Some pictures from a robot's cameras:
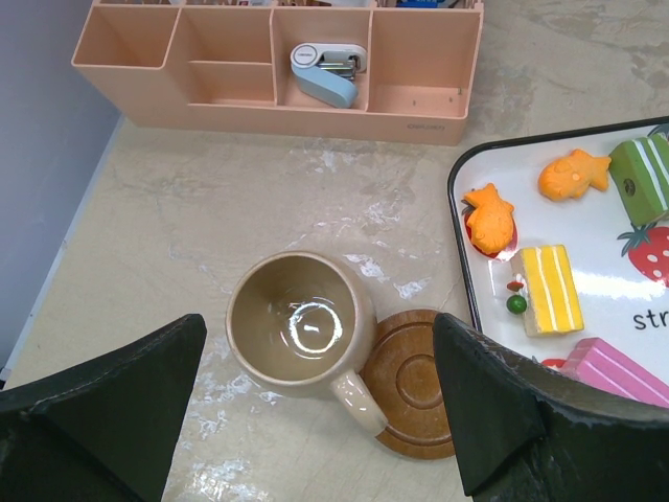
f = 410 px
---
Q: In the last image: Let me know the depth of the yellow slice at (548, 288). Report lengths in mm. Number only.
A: 296
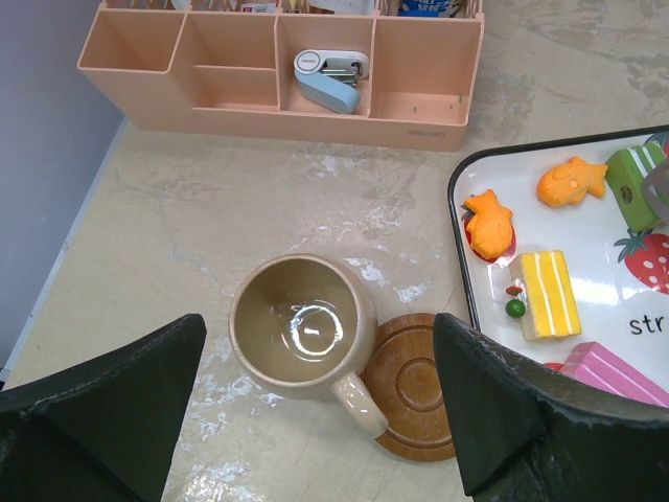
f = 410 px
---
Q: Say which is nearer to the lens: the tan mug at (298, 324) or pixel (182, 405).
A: pixel (182, 405)
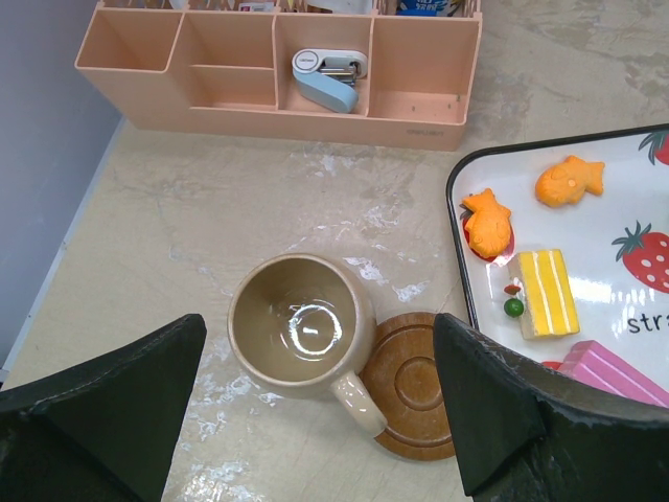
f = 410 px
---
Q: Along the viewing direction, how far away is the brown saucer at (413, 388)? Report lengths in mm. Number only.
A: 314
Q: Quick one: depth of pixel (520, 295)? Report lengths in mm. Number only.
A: 309
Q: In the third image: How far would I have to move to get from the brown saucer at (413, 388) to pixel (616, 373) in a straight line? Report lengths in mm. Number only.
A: 141
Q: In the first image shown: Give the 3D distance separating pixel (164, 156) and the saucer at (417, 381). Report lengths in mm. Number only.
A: 316
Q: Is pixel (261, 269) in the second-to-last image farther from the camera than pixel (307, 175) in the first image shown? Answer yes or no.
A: no
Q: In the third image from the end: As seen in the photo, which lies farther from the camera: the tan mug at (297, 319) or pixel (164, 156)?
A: pixel (164, 156)
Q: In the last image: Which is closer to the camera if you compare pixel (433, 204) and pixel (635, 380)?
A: pixel (635, 380)
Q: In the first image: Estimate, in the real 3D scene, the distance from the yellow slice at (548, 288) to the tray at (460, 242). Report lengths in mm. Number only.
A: 72
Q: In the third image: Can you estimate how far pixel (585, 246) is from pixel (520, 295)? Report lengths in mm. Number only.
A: 81
